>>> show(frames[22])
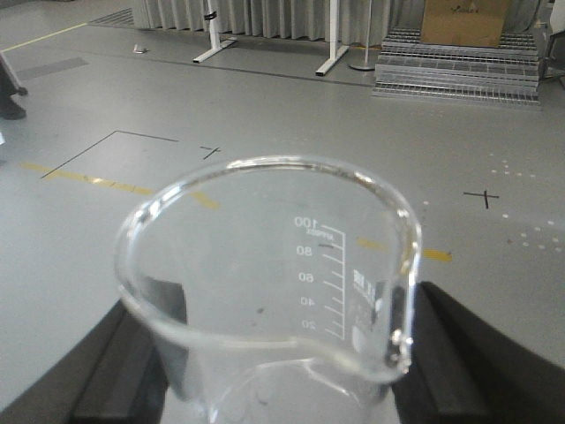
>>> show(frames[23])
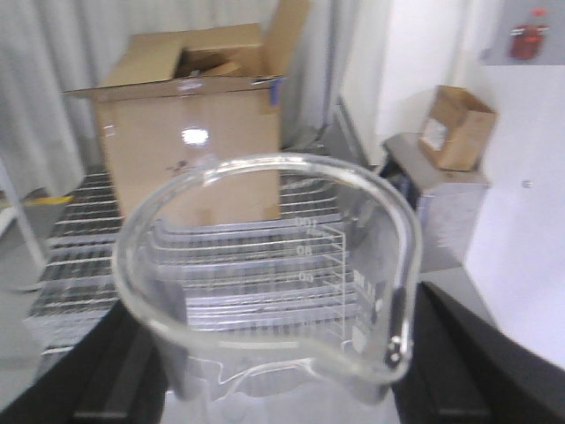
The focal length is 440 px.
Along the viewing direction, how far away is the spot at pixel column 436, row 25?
It's about 1.56 m away.
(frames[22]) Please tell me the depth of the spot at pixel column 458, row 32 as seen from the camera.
I'd estimate 2.83 m.
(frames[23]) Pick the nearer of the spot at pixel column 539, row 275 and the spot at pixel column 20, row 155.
The nearer one is the spot at pixel column 539, row 275.
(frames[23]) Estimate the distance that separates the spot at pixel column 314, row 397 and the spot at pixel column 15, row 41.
It's about 1.84 m.
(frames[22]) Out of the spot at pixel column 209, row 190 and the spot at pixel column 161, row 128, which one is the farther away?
That's the spot at pixel column 161, row 128.
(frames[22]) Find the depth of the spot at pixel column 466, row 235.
It's 1.65 m away.
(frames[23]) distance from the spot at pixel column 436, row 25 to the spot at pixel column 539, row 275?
0.93 m or so.
